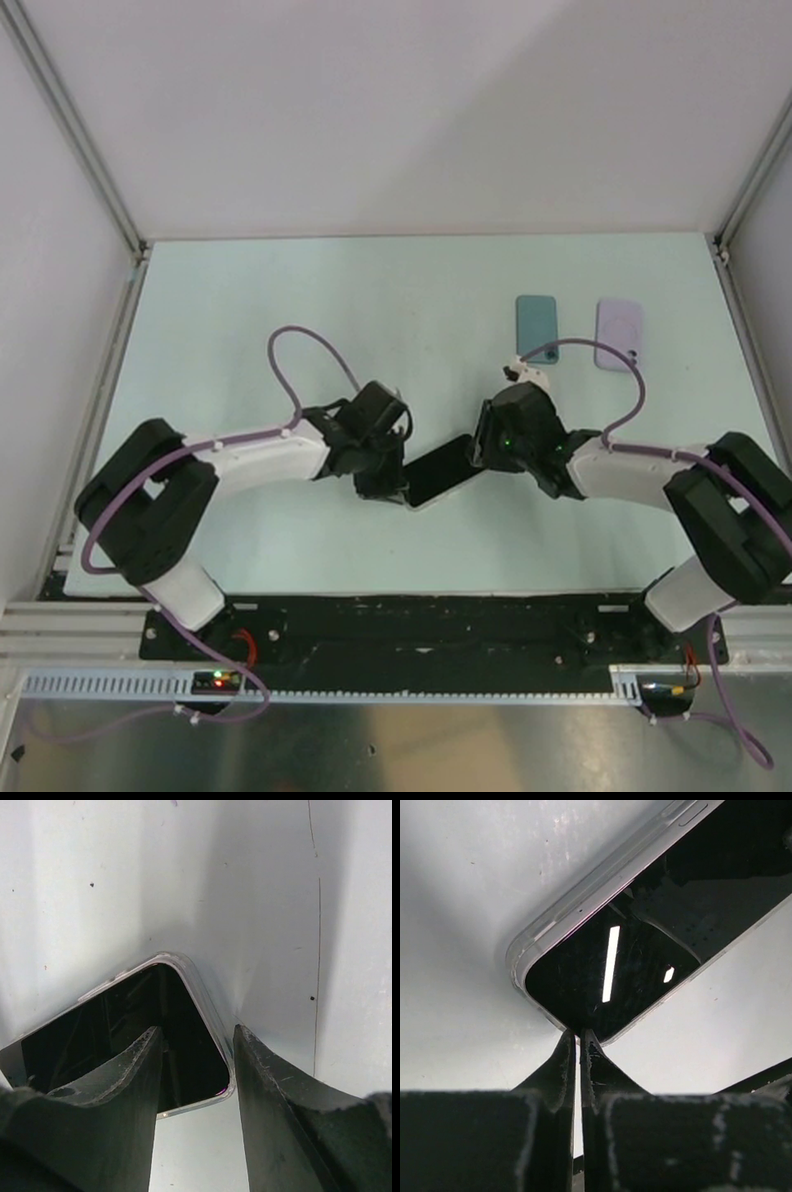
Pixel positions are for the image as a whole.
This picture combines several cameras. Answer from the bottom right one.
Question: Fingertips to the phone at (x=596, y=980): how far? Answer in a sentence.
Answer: Distance from the claw tips to the phone at (x=596, y=980) is estimated at 1.2 inches.

